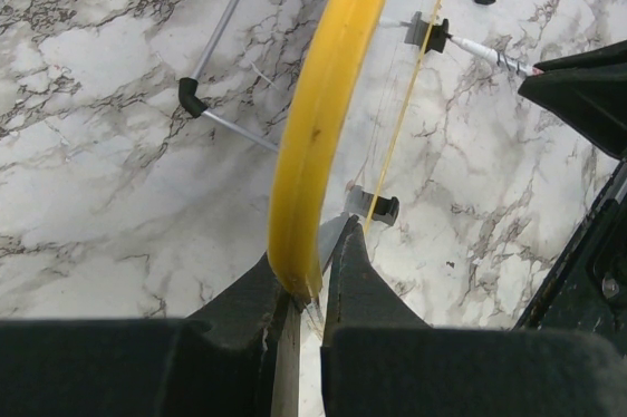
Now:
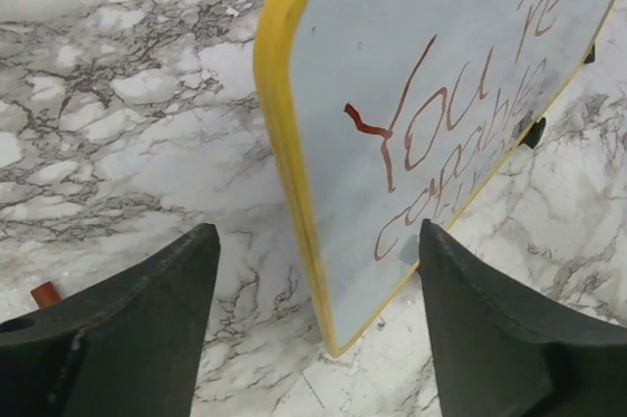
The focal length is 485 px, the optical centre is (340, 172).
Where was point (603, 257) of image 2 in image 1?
[521, 202]
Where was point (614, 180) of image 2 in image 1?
[525, 122]
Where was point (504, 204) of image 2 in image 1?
[423, 167]
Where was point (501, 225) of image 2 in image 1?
[422, 190]
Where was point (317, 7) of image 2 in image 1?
moved
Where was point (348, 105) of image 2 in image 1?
moved
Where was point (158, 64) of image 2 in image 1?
out of view
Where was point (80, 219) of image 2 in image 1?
out of view
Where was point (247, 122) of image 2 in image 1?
[119, 124]
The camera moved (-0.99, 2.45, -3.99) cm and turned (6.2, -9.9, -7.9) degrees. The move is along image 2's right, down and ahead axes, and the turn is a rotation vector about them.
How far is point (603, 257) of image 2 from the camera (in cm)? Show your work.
Same point in image 1: (521, 202)
Lens distortion: small
Corrected for the turn = (521, 202) rotated by (-6.2, 9.9, 7.9) degrees = (617, 294)
Parallax in y = 294 − 257 = 37 px
Pixels from centre = 294 − 172 = 122 px
Depth = (focal length × move down − pixels from centre × move ahead) ÷ parallax = (485 × 2.45 − 122 × (-3.99)) ÷ 37 = (1188.25 − (-486.78)) ÷ 37 = 1675.03 ÷ 37 = 45.3 cm
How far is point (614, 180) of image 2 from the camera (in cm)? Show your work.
Same point in image 1: (525, 122)
Lens distortion: small
Corrected for the turn = (525, 122) rotated by (-6.2, 9.9, 7.9) degrees = (630, 207)
Parallax in y = 207 − 180 = 27 px
Pixels from centre = 207 − 172 = 35 px
Depth = (focal length × move down − pixels from centre × move ahead) ÷ parallax = (485 × 2.45 − 35 × (-3.99)) ÷ 27 = (1188.25 − (-139.65)) ÷ 27 = 1327.9 ÷ 27 = 49.2 cm
